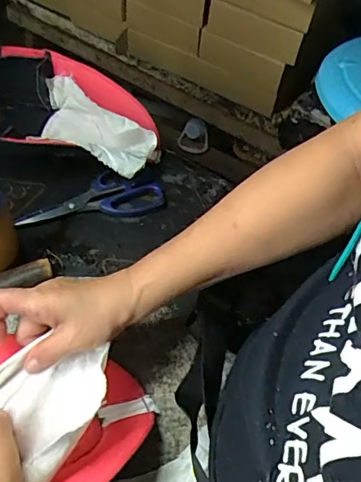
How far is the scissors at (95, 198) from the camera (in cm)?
58.1
